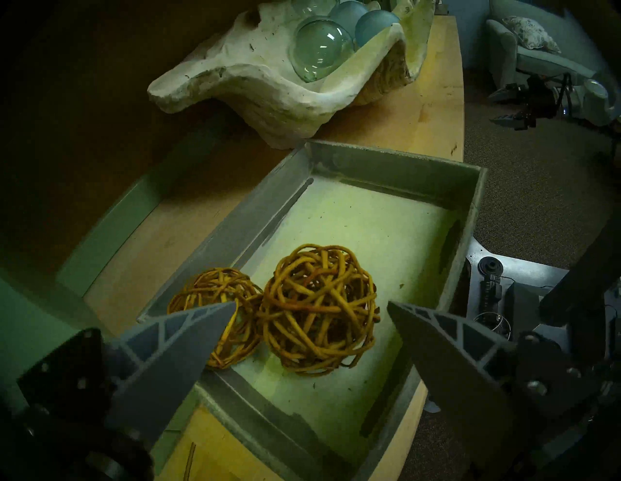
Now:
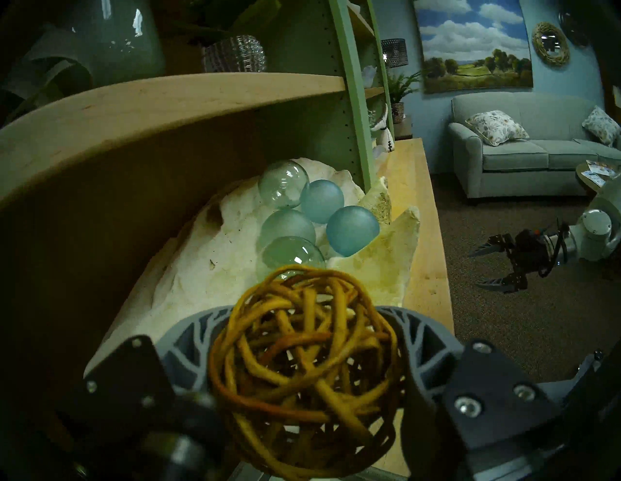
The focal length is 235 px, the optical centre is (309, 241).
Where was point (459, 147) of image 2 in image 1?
[494, 44]
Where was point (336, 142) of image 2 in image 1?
out of view
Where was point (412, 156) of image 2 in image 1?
[444, 23]
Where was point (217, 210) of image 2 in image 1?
[255, 11]
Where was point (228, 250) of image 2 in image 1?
[264, 43]
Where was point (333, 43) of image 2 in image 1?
out of view
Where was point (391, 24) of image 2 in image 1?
out of view
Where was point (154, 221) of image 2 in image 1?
[199, 24]
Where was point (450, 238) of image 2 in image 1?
[476, 128]
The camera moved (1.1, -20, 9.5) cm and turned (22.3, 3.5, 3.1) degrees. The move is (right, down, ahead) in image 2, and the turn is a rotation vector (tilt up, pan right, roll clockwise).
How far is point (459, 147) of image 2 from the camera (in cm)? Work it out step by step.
Match in image 1: (494, 44)
Lens distortion: too large to triangulate
Depth by eye: about 203.0 cm
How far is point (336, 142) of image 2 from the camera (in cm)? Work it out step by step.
Match in image 1: out of view, so can't triangulate
Depth by eye: about 59.2 cm
